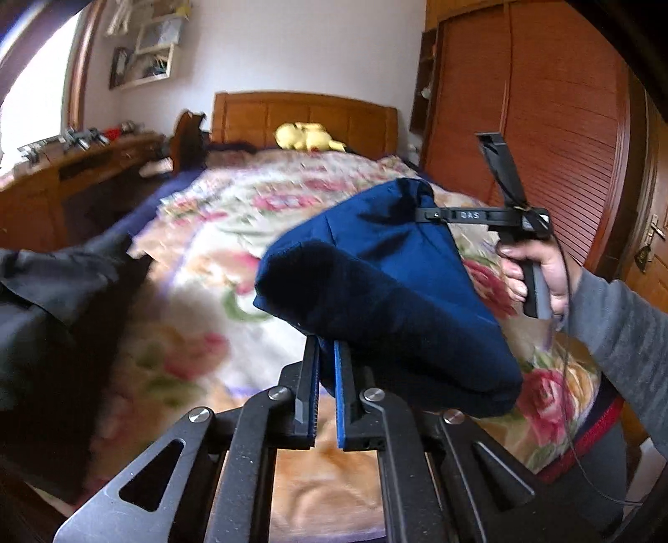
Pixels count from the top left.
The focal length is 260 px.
Question: Find the real distance, not the image one, between the point at <296, 107> and the point at <290, 133>. [cm] No need to be exact. Don't use digits.
Answer: Twenty-seven centimetres.

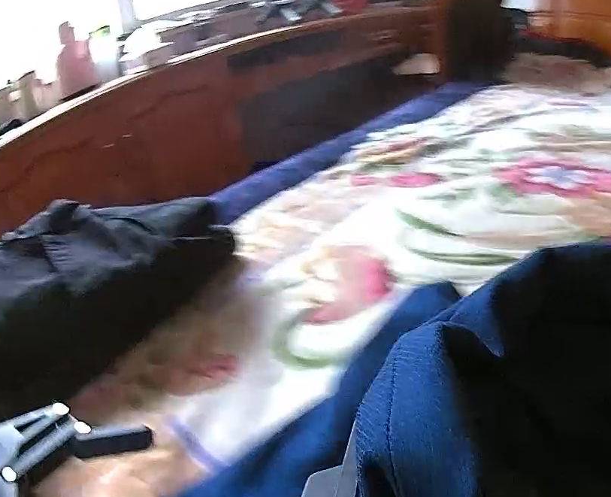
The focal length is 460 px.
Question: Find the real distance, not the image one, between the point at <60, 380> and the point at <416, 410>. [cm] No need to be exact. Don't use digits.
Answer: Forty-three centimetres.

